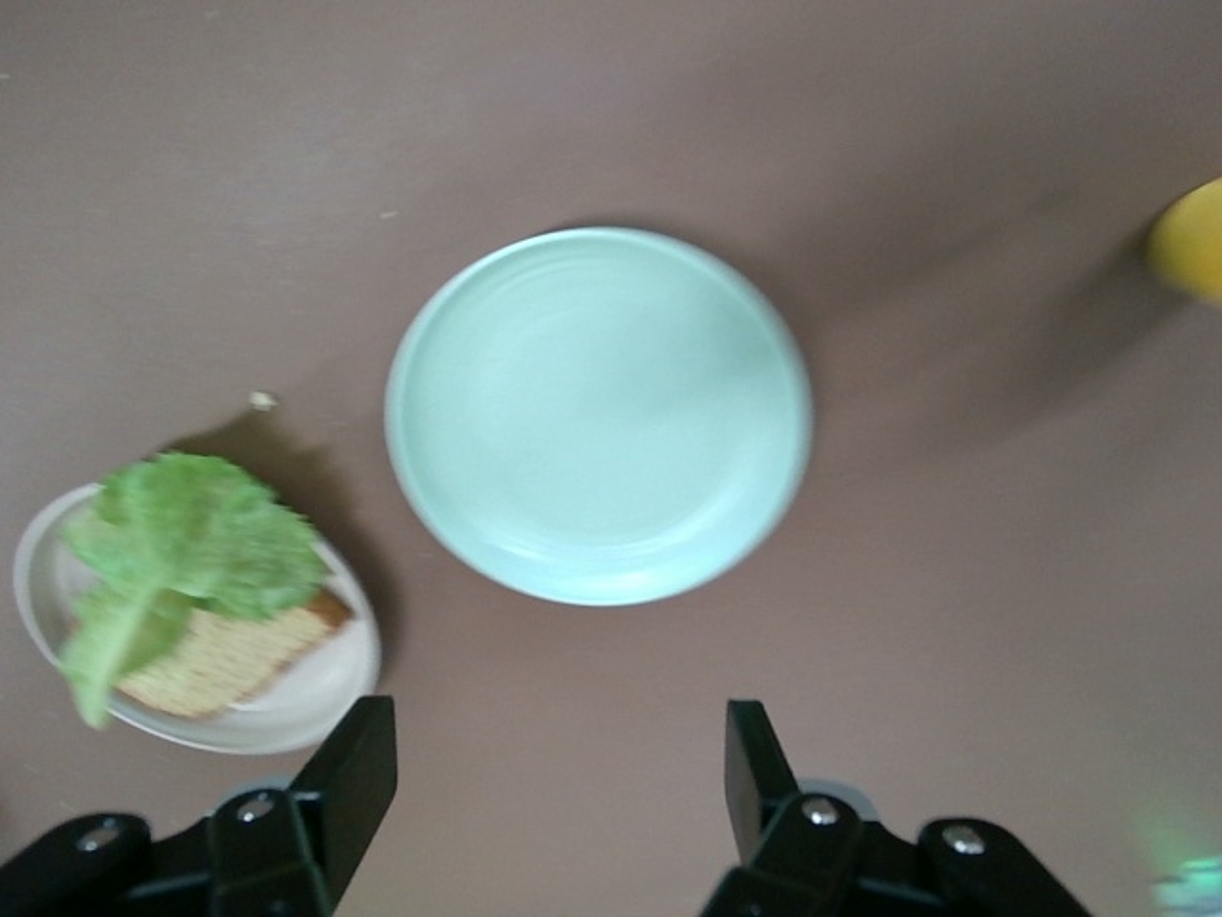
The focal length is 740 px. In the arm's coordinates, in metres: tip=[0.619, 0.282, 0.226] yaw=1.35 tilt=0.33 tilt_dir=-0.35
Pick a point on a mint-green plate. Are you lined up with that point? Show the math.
Mint-green plate: at (600, 415)
Going straight down, the gripper lands at: (607, 387)
Offset right in the picture: about -0.004 m
Offset up in the picture: about -0.015 m
Picture right, in the arm's axes = (cos(yaw), sin(yaw)) = (cos(1.35), sin(1.35)) = (0.219, 0.976)
Picture up, in the arm's axes = (-sin(yaw), cos(yaw)) = (-0.976, 0.219)
Move = offset right * picture right + offset up * picture up = -0.004 * (0.219, 0.976) + (-0.015) * (-0.976, 0.219) = (0.014, -0.007) m
Goal = tip + move = (0.619, 0.282) + (0.014, -0.007) = (0.633, 0.275) m
Length of the move = sqrt(0.014^2 + (-0.007)^2) = 0.016 m
Lined up (within 0.02 m)? 0.016 < 0.02, so yes
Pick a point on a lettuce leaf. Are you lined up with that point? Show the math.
Lettuce leaf: at (180, 533)
Going straight down, the gripper lands at: (607, 387)
Offset right in the picture: about -0.211 m
Offset up in the picture: about -0.062 m
Picture right, in the arm's axes = (cos(yaw), sin(yaw)) = (cos(1.35), sin(1.35)) = (0.219, 0.976)
Picture up, in the arm's axes = (-sin(yaw), cos(yaw)) = (-0.976, 0.219)
Move = offset right * picture right + offset up * picture up = -0.211 * (0.219, 0.976) + (-0.062) * (-0.976, 0.219) = (0.014, -0.220) m
Goal = tip + move = (0.619, 0.282) + (0.014, -0.220) = (0.633, 0.062) m
Length of the move = sqrt(0.014^2 + (-0.220)^2) = 0.220 m
Lined up (within 0.02 m)? 0.220 >= 0.02, so no
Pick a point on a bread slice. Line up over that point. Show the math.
Bread slice: at (226, 660)
Going straight down, the gripper lands at: (607, 387)
Offset right in the picture: about -0.227 m
Offset up in the picture: about -0.166 m
Picture right, in the arm's axes = (cos(yaw), sin(yaw)) = (cos(1.35), sin(1.35)) = (0.219, 0.976)
Picture up, in the arm's axes = (-sin(yaw), cos(yaw)) = (-0.976, 0.219)
Move = offset right * picture right + offset up * picture up = -0.227 * (0.219, 0.976) + (-0.166) * (-0.976, 0.219) = (0.112, -0.258) m
Goal = tip + move = (0.619, 0.282) + (0.112, -0.258) = (0.731, 0.024) m
Length of the move = sqrt(0.112^2 + (-0.258)^2) = 0.281 m
Already lined up (within 0.02 m)? 0.281 >= 0.02, so no
